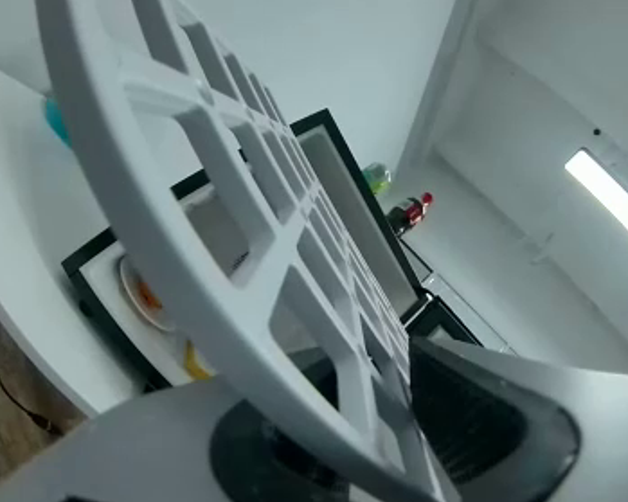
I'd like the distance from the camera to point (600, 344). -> Around 1.67 m.
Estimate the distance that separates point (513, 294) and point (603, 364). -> Approximately 1.26 m.
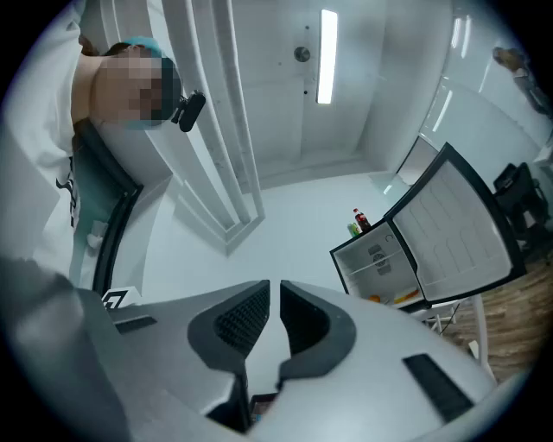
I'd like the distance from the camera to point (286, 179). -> Around 2.23 m.
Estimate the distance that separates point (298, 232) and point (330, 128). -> Approximately 2.06 m.
